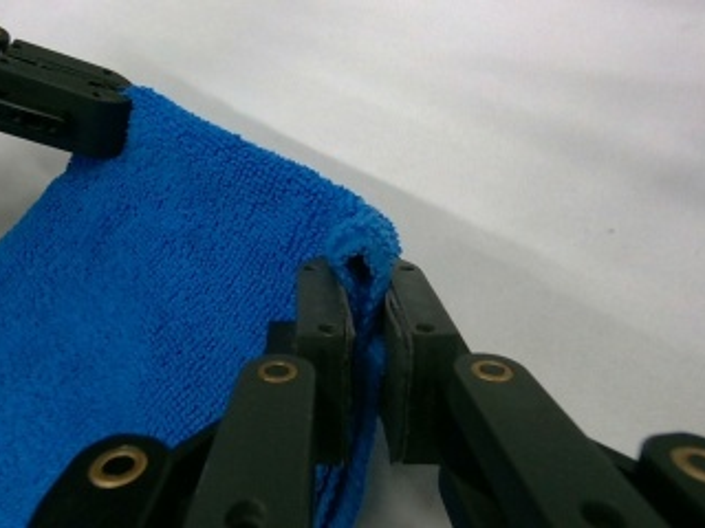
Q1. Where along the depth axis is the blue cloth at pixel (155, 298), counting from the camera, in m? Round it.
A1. About 0.14 m.

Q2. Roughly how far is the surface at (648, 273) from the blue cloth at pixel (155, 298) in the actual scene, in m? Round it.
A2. About 0.13 m, straight-line.

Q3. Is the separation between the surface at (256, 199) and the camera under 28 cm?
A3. yes

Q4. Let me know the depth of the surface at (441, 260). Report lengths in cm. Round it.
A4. The surface at (441, 260) sits about 13 cm away.

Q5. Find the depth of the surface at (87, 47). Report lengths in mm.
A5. Estimated at 249 mm.

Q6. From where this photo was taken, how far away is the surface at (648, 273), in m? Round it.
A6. That's 0.12 m.

